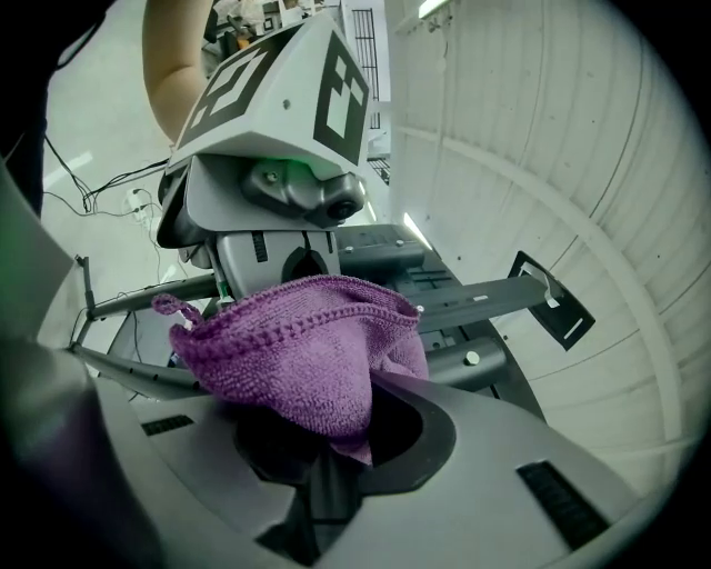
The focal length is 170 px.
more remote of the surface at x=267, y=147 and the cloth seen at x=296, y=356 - the cloth seen at x=296, y=356
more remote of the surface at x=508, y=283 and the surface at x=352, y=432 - the surface at x=508, y=283
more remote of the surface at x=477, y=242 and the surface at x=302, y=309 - the surface at x=477, y=242
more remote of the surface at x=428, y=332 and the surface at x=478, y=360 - the surface at x=428, y=332
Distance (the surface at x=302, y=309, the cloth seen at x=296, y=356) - 2.1 centimeters
